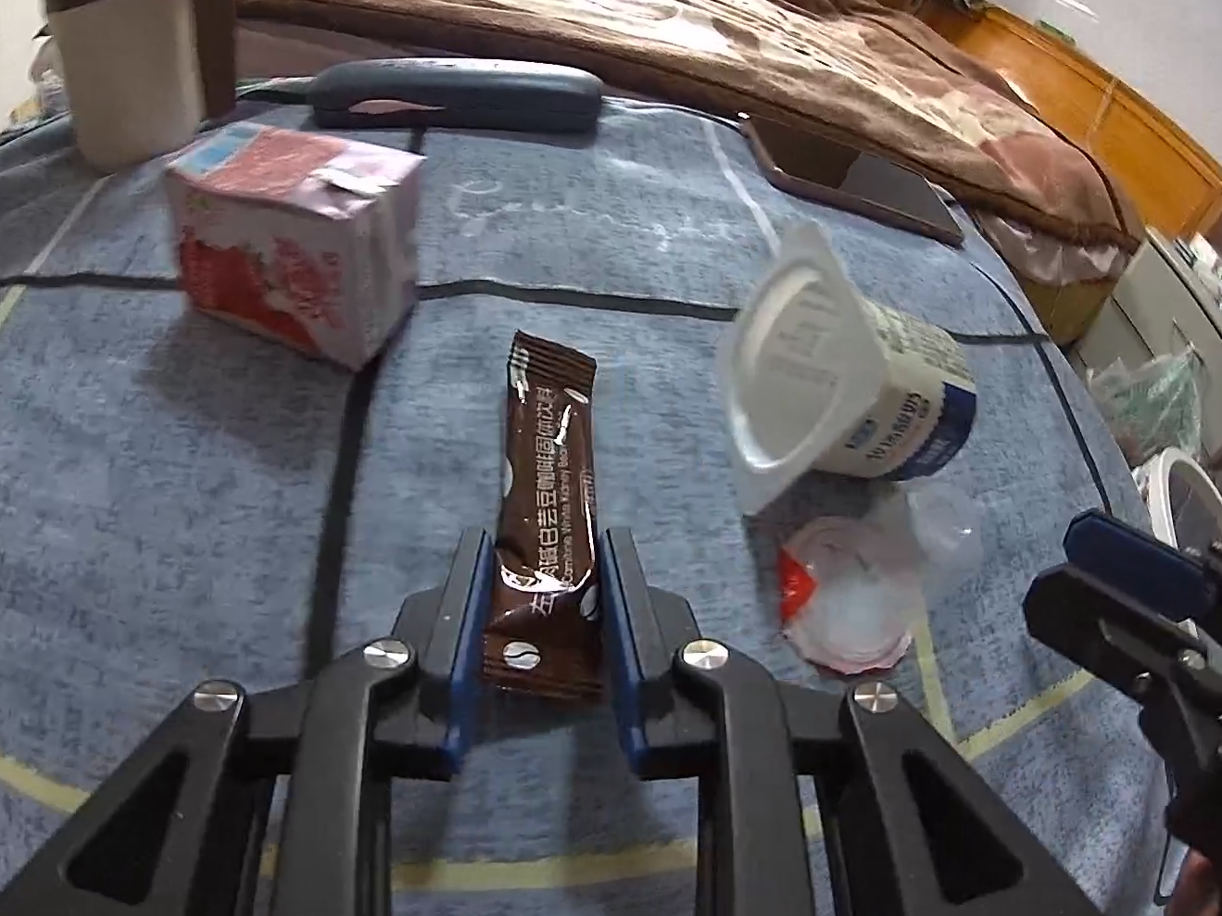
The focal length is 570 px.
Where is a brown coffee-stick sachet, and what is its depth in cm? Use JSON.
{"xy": [547, 501], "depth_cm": 12.8}
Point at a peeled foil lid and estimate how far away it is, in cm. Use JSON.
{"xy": [841, 598], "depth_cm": 12.9}
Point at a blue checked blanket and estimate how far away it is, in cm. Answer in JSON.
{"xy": [88, 466], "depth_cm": 11.7}
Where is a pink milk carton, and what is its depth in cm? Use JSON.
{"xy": [296, 244], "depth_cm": 12.5}
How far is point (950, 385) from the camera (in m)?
0.124
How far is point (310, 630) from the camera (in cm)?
10.7
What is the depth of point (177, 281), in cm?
16.3
